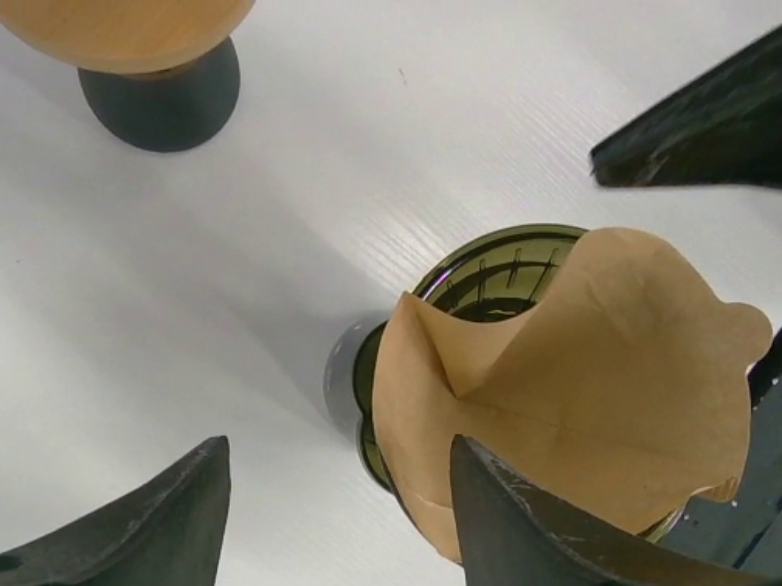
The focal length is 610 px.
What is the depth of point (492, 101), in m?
0.385
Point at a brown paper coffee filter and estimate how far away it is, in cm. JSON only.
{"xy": [608, 391], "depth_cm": 17.5}
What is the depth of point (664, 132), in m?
0.112
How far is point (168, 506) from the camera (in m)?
0.099
